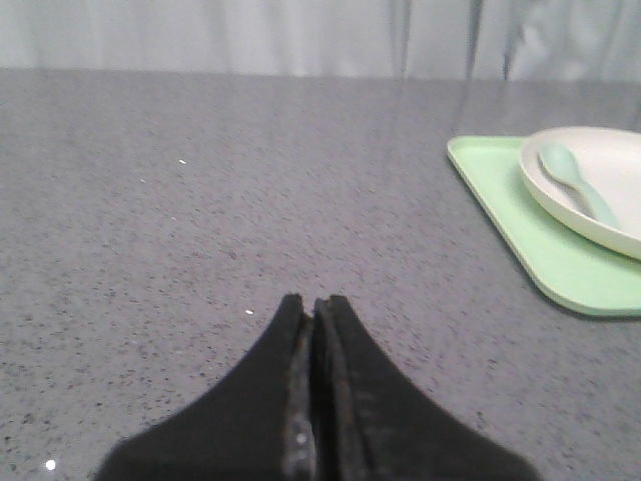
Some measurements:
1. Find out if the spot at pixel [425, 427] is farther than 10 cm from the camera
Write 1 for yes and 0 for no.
0
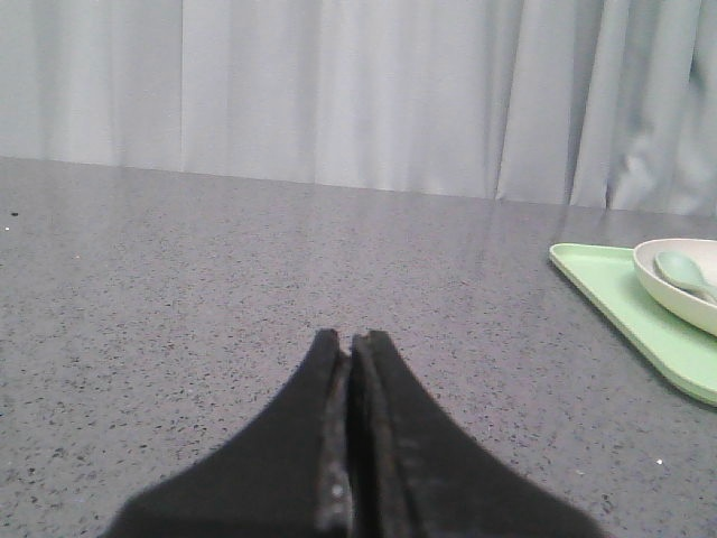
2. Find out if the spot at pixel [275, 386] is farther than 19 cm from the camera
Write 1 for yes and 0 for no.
1
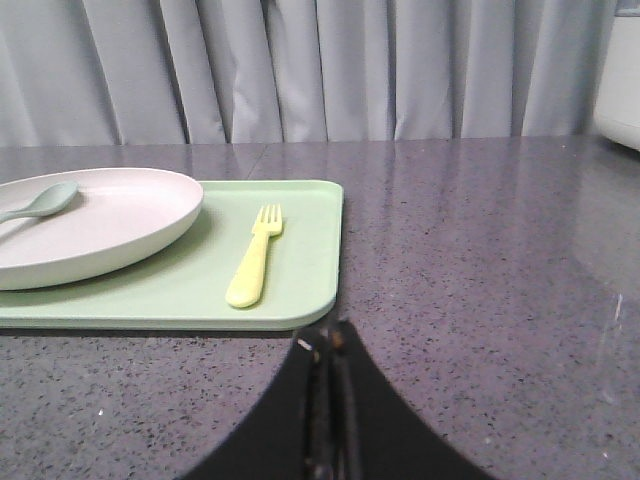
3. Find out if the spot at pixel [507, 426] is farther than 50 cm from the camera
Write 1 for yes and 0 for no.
0
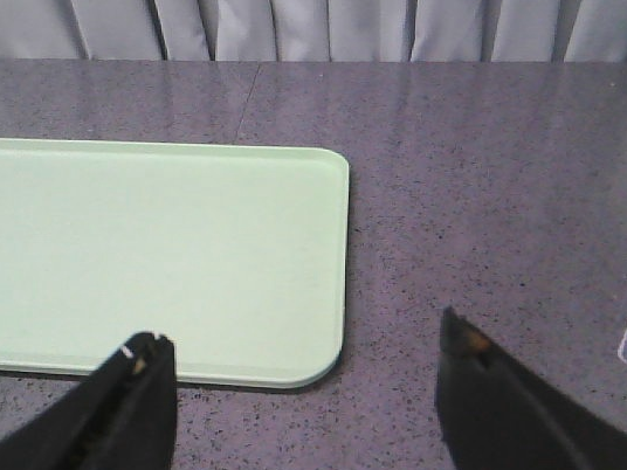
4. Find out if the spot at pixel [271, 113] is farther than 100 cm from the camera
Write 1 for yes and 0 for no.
0
